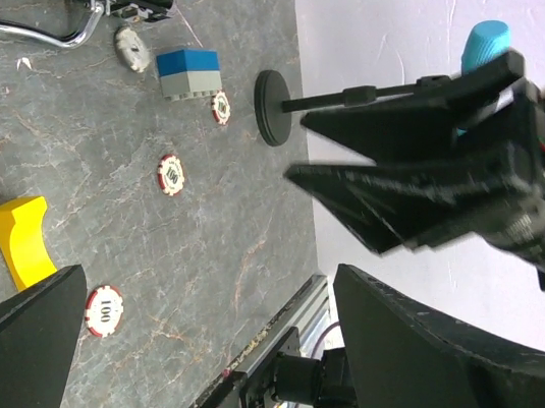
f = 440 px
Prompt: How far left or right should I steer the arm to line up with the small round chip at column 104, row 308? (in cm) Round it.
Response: 8 centimeters to the left, roughly.

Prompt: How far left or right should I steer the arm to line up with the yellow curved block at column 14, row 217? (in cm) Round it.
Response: 11 centimeters to the left, roughly.

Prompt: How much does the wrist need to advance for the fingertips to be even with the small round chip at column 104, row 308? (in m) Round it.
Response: The small round chip at column 104, row 308: 0.09 meters.

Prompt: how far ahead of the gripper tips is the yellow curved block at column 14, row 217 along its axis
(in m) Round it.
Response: 0.08 meters more.

